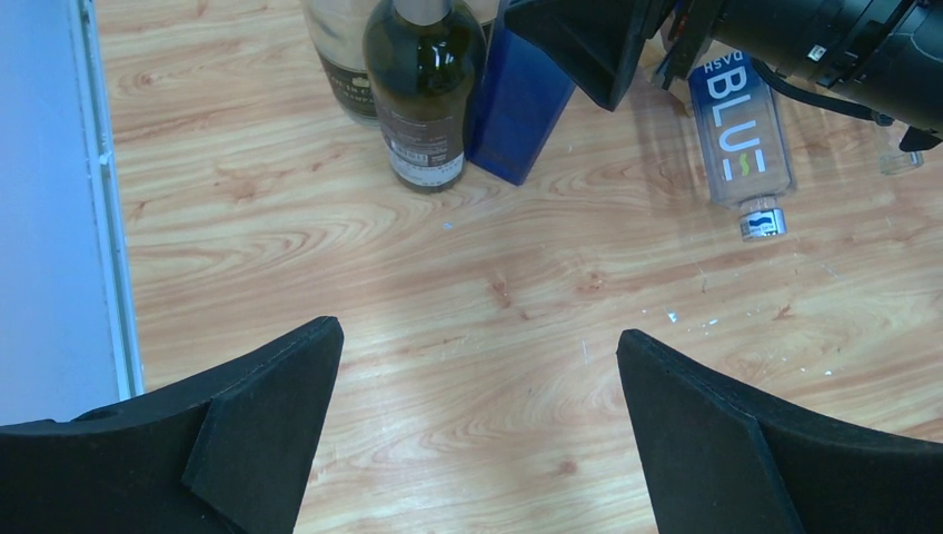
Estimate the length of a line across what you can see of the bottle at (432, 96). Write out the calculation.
Real size: about 6.2 cm
Edges: (374, 96), (475, 96)
Apparent size = 475 - 374 = 101 px
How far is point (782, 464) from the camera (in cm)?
6.8
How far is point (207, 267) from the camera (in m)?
0.431
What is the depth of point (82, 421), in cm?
6.9
